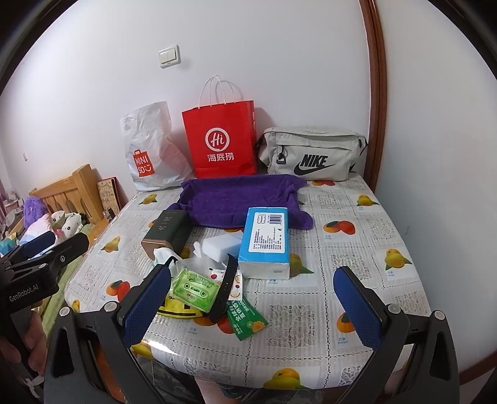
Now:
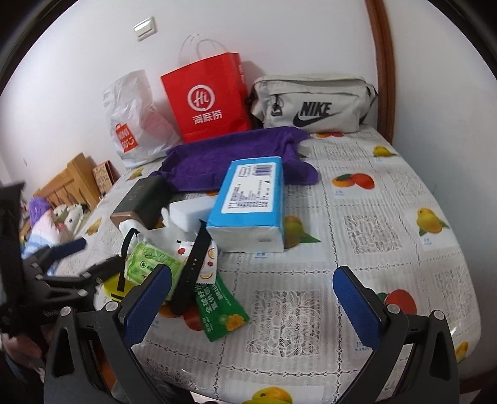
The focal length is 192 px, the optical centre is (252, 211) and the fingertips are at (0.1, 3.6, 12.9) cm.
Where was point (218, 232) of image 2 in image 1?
[246, 265]
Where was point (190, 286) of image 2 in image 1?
[223, 302]
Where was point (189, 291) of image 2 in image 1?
[222, 305]
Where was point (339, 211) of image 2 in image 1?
[328, 251]
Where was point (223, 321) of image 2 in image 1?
[249, 326]
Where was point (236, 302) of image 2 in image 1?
[257, 313]
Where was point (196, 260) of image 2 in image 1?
[227, 283]
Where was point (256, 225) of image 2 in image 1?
[273, 261]
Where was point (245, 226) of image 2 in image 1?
[266, 261]
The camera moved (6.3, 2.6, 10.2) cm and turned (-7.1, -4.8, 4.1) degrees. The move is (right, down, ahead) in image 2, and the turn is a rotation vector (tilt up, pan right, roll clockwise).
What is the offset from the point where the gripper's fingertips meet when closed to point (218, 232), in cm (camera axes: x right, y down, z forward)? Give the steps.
Match in image 1: (246, 265)
Lens distortion: small
With the camera's turn undone = (246, 265) rotated by (7.1, 4.8, -4.1) degrees = (265, 240)
Disparity in x = 265 - 218 = 47 px
Pixels from centre = 265 - 252 = 13 px
Depth = (focal length × move right - pixels from centre × move ahead) / disparity = (192 × 6.3 - 13 × 10.2) / 47 = (1209.6 - 132.6) / 47 = 1077 / 47 = 22.9 cm
Right of the camera = (x - centre x) × depth / focal length = (218 - 252) × 22.9 / 192 = -4.1 cm
Down from the camera = (y - centre y) × depth / focal length = (232 - 211) × 22.9 / 192 = 2.5 cm
Offset = (right, down, depth) - fingertips = (-4.1, 2.5, 22.9) - (0.1, 3.6, 12.9) = (-4.2, -1.1, 10.0) cm
Would the fingertips close on that exact spot? no
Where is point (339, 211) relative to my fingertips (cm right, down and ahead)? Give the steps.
Match in image 1: (328, 251)
Lens distortion: too large to triangulate
Estimated depth ≈ 27.6 cm
Right of the camera ≈ 13.6 cm
Down from the camera ≈ 0.0 cm
Offset = (right, down, depth) - fingertips = (13.6, 0.0, 27.6) - (0.1, 3.6, 12.9) = (13.5, -3.6, 14.7) cm
Would the fingertips close on that exact spot? no
